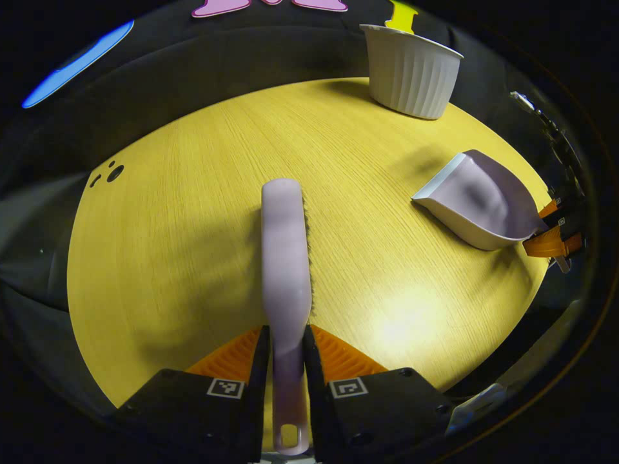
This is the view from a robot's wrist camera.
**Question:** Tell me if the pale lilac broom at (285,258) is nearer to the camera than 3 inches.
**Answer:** Nope.

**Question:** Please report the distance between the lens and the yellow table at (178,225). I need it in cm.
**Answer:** Depth: 20.6 centimetres.

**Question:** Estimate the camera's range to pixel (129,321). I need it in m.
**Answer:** Its depth is about 0.149 metres.

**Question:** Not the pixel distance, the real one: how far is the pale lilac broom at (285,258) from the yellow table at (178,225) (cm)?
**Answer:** Around 16.2 centimetres.

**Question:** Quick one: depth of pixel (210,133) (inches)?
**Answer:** Close to 11.3 inches.

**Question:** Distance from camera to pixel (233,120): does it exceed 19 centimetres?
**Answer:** Yep.

